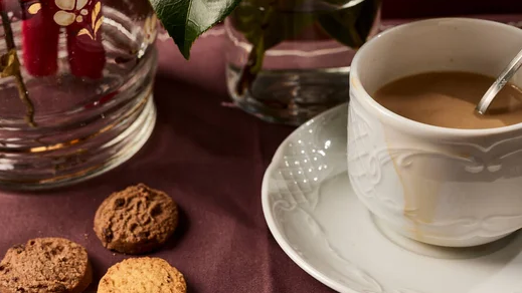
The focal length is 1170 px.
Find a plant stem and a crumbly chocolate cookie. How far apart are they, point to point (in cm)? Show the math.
Plant stem: pixel (18, 73), depth ≈ 52.0 cm
Crumbly chocolate cookie: pixel (43, 273), depth ≈ 49.1 cm
Offset across the image ≈ 8.7 cm
Depth offset = 52.0 − 49.1 = 2.9 cm
Distance = √(offset across the image² + depth offset²) = √(8.7² + 2.9²) = 9.2 cm
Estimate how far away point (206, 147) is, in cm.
57.3
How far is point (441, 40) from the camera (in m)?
0.511
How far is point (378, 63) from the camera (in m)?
0.502
